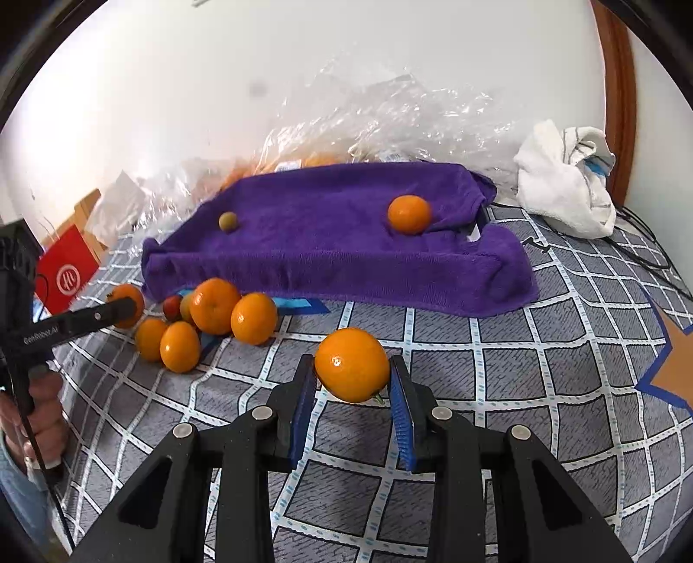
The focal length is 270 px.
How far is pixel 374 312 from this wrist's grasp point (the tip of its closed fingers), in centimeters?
5.8

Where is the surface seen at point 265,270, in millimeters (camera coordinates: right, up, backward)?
(-64, 19, -191)

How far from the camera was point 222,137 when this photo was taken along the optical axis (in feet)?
1.509

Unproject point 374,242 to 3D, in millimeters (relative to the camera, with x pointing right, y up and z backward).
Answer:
(20, 47, -232)

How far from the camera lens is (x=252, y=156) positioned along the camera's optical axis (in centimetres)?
43.5

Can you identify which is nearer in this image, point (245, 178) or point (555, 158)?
point (555, 158)

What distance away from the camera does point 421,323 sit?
0.547 ft

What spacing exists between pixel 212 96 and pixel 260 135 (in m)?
0.162

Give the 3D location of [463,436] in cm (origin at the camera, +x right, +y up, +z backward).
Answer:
(3.3, -4.1, -6.5)

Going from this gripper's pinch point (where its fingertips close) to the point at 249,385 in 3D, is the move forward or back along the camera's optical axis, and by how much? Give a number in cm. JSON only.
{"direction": "forward", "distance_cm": 1.9}

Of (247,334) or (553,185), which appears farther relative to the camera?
(553,185)

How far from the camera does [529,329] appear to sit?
0.145 meters

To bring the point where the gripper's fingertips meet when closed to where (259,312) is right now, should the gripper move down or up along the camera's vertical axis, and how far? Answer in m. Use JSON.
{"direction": "up", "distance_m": 0.025}

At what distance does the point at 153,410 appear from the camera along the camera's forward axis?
13.5 cm

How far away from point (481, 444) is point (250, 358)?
146 millimetres

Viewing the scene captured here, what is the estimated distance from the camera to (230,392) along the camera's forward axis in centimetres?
14.5

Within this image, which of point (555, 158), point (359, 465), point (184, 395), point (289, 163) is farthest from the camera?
point (289, 163)

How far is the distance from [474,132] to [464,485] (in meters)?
0.441

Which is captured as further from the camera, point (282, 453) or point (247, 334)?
point (247, 334)

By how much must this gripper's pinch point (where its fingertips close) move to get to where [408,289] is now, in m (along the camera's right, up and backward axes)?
(0.036, 0.040, -0.042)

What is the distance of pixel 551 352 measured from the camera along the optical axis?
12.7 centimetres

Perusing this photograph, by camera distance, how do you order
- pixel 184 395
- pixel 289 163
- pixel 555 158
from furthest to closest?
pixel 289 163, pixel 555 158, pixel 184 395

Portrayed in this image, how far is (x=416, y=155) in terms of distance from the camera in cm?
32.9

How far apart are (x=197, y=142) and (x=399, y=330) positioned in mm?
623

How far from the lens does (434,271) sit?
16.0cm

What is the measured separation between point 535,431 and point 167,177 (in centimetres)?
59.6

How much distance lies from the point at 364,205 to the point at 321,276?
143 mm
